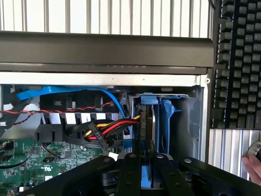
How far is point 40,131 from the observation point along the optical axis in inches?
8.51

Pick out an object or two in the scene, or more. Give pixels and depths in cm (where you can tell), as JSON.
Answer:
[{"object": "keyboard", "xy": [236, 61], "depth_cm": 28.8}, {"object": "black plug", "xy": [102, 135]}, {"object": "blue data cable", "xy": [60, 89]}, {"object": "disk", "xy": [165, 123], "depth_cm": 19.5}]

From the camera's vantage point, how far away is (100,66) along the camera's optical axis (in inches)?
5.63

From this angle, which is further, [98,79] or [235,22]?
[235,22]

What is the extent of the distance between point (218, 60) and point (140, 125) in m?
0.230

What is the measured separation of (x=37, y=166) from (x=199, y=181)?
0.988ft

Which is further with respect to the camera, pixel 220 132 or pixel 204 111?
pixel 220 132

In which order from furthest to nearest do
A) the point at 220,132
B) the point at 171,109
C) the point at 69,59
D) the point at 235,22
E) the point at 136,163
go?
the point at 220,132 > the point at 235,22 > the point at 171,109 > the point at 69,59 > the point at 136,163

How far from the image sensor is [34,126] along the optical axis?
0.980 ft

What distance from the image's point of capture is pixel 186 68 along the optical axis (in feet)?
0.489

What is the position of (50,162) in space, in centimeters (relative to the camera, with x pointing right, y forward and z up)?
(-14.8, 29.4, -11.6)

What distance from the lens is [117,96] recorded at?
211 millimetres

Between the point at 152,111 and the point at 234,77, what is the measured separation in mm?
214

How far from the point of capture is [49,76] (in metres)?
0.141

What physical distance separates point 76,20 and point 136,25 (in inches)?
4.58

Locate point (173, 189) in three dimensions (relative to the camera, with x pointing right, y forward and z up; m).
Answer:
(0.019, 0.070, -0.039)

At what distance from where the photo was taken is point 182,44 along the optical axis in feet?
0.491

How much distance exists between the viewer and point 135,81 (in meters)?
0.146
